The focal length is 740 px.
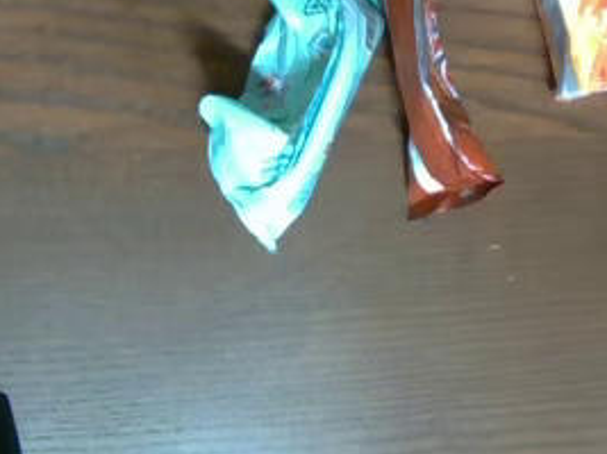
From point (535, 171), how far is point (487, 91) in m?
0.046

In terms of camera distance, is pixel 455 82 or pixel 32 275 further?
pixel 455 82

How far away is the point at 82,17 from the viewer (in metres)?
0.313

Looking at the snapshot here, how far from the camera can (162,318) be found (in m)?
0.326

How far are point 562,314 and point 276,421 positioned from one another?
149mm

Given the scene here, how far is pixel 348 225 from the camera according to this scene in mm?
339

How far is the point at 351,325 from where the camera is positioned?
1.122 feet

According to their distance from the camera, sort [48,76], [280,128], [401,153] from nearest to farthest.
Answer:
1. [280,128]
2. [48,76]
3. [401,153]

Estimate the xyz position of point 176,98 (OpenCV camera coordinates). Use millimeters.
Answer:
(-54, -56, 322)

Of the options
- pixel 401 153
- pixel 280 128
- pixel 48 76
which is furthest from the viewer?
pixel 401 153

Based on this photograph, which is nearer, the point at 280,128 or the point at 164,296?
the point at 280,128

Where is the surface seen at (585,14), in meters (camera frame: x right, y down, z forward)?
(0.128, -0.097, 0.321)

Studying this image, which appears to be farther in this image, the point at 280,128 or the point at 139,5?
the point at 139,5

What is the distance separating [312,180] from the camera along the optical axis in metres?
0.296

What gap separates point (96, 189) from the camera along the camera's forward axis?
0.318 meters

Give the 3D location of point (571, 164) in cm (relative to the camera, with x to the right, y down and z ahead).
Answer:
(13.5, -3.1, 35.9)

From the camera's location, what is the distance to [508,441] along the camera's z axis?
35.9 centimetres

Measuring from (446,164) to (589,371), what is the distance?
0.453 ft

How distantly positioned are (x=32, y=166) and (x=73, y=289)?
0.176 ft

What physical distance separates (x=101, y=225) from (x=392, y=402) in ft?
0.503

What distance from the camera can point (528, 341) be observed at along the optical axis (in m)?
0.359

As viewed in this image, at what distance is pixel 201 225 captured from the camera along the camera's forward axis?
327mm
